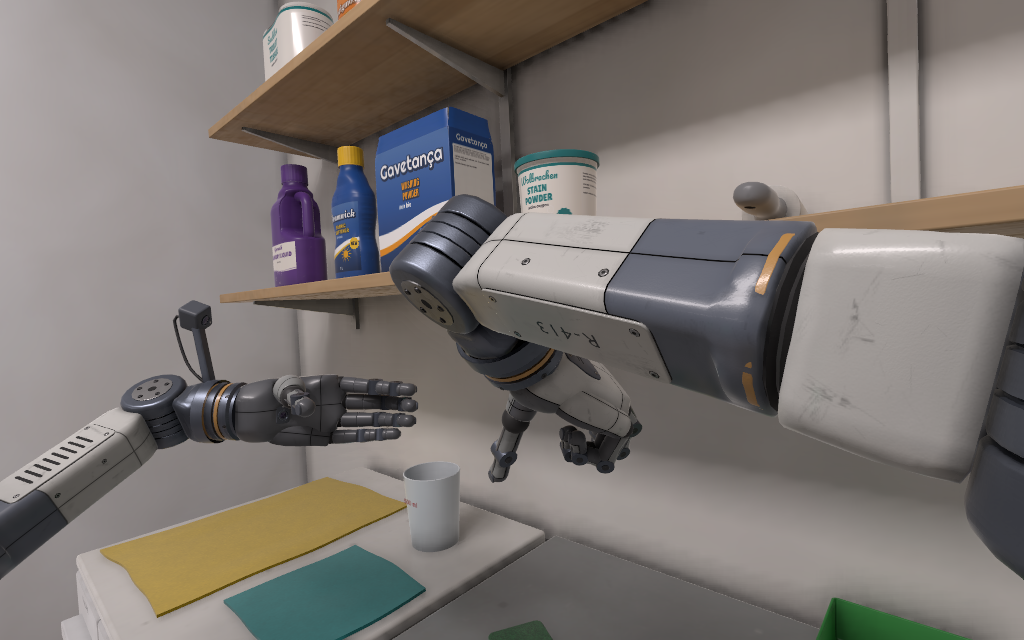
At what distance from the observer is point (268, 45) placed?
3.509ft

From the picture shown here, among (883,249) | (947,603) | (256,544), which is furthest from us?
(256,544)

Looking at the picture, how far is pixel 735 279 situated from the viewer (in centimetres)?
14.2

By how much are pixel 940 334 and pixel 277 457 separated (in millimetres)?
1607

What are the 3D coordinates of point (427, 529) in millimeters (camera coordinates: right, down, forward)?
(-137, 339, 791)

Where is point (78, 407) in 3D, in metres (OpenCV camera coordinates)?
(-0.994, 0.201, 1.120)

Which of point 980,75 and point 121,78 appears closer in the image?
point 980,75

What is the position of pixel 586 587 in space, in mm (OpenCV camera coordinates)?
(103, 371, 677)

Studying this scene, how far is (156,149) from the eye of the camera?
1235mm

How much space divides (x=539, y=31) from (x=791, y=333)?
0.757 metres

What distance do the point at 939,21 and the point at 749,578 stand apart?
0.671 metres

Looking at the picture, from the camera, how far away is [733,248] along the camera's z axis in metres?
0.154

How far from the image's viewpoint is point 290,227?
1.103 m

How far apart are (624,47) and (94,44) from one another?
124.9cm

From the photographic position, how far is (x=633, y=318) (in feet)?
0.536

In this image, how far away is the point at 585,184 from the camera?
597mm

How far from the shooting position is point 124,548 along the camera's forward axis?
0.845m

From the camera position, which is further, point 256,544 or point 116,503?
point 116,503

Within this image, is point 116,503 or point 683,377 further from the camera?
point 116,503

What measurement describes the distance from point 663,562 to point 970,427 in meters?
0.720

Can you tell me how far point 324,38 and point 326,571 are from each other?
816 mm

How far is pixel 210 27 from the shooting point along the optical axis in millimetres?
1329

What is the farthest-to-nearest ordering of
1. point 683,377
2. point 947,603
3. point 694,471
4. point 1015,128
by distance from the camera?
point 694,471, point 947,603, point 1015,128, point 683,377
